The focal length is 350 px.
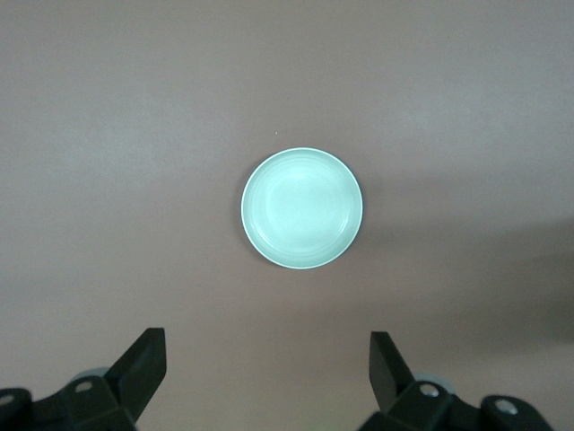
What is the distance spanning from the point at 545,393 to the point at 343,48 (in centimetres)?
64.5

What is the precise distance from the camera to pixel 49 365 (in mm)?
575

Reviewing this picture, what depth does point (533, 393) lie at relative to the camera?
0.593m

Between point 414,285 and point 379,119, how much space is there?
26.3 cm

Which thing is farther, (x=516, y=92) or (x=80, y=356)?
(x=80, y=356)

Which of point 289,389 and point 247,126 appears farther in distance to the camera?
point 289,389

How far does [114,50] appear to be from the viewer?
1.645 ft

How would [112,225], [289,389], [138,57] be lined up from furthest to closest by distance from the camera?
1. [289,389]
2. [112,225]
3. [138,57]

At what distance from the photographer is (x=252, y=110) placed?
51.5 cm

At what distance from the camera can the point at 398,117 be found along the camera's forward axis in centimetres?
51.5

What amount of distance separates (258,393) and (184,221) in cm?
31.2

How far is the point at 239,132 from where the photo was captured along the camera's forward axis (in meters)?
0.520

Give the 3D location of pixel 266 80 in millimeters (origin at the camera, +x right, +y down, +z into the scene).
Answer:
(-33, -205, 508)

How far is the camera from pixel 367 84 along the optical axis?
50.9cm

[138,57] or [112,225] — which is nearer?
[138,57]

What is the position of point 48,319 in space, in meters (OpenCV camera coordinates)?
(-0.393, 0.161, 0.564)

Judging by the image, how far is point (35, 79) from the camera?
50.9 cm

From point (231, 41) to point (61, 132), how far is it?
0.289 metres

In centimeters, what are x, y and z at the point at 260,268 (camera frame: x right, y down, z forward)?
(-4.6, 7.7, 55.2)

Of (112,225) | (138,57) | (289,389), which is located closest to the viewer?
(138,57)

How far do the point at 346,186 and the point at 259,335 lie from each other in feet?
0.909

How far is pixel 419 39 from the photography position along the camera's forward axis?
1.638ft

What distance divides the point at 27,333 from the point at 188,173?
1.247ft
